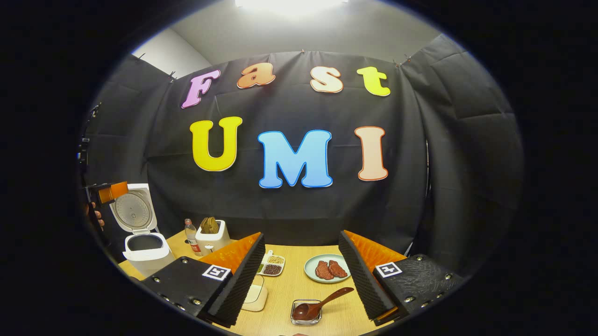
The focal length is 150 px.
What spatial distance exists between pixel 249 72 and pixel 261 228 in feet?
3.426

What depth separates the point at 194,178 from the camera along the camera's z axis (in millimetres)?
712

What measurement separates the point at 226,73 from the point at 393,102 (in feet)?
3.515

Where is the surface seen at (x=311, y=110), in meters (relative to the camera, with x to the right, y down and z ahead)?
(0.058, -0.349, 0.701)

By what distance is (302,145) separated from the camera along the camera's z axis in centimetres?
70.3

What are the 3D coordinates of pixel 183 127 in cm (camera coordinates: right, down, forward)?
(-71.4, -31.0, 67.7)

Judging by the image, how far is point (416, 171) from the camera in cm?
66.5

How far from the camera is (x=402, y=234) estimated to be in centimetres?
67.8

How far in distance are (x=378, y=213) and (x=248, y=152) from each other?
0.765 meters

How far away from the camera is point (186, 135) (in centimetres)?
68.6

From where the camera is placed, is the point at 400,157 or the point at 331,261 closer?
the point at 331,261

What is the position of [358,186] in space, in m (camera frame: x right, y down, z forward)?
(0.291, 0.086, 0.699)

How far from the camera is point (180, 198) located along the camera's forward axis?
27.29 inches

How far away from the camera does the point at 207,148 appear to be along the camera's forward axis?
70.4cm

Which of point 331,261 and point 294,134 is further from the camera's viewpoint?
point 294,134

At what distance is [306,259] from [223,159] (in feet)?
2.273

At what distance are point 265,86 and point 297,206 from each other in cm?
76.0

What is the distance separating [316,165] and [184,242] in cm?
89.3

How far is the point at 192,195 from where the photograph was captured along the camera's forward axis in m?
0.714

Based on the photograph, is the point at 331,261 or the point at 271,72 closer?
the point at 331,261

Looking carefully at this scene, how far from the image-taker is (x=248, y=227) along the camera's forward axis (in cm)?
72.0
